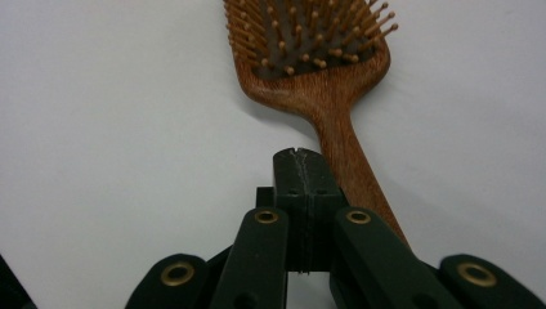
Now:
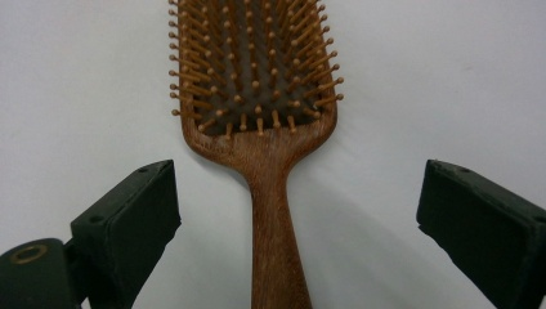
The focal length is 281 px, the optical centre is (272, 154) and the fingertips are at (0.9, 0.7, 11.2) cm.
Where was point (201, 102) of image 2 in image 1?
[258, 52]
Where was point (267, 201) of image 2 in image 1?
[335, 131]
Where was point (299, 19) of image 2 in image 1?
out of view
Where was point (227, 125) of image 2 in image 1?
[284, 70]
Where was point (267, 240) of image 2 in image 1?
[342, 166]
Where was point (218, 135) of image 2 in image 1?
[276, 80]
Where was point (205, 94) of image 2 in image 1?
[259, 45]
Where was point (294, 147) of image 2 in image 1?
[353, 82]
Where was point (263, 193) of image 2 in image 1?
[330, 124]
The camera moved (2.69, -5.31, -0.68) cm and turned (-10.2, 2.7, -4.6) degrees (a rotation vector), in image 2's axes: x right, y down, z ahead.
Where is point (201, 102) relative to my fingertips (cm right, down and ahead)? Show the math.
Match in image 1: (258, 52)
Lens distortion: small
Without the rotation = (258, 52) rotated by (10.2, -2.7, 4.6) degrees = (254, -11)
Shift in y = -11 − 102 = -113 px
Pixels from centre = -11 − 154 = -165 px
Depth = (focal length × move down − pixels from centre × move ahead) ÷ shift = (281 × (-5.31) − (-165) × (-0.68)) ÷ (-113) = (-1492.11 − 112.2) ÷ (-113) = -1604.31 ÷ (-113) = 14.2 cm
Right of the camera = (x − centre x) × depth ÷ focal length = (201 − 272) × 14.2 ÷ 281 = -3.6 cm
Down from the camera = (y − centre y) × depth ÷ focal length = (102 − 154) × 14.2 ÷ 281 = -2.6 cm
From the fingertips = (right, down, depth) − fingertips = (-3.6, -2.6, 14.2) − (0.9, 0.7, 11.2) = (-4.5, -3.3, 3.0) cm
Is that point where the fingertips would close? no
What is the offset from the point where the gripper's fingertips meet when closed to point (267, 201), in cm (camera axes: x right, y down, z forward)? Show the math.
Match in image 1: (335, 131)
Lens distortion: small
Without the rotation = (335, 131) rotated by (10.2, -2.7, 4.6) degrees = (327, 85)
Shift in y = 85 − 201 = -116 px
Pixels from centre = 85 − 154 = -69 px
Depth = (focal length × move down − pixels from centre × move ahead) ÷ shift = (281 × (-5.31) − (-69) × (-0.68)) ÷ (-116) = (-1492.11 − 46.92) ÷ (-116) = -1539.03 ÷ (-116) = 13.3 cm
Right of the camera = (x − centre x) × depth ÷ focal length = (267 − 272) × 13.3 ÷ 281 = -0.2 cm
Down from the camera = (y − centre y) × depth ÷ focal length = (201 − 154) × 13.3 ÷ 281 = 2.2 cm
From the fingertips = (right, down, depth) − fingertips = (-0.2, 2.2, 13.3) − (0.9, 0.7, 11.2) = (-1.1, 1.5, 2.1) cm
Is that point where the fingertips would close? no
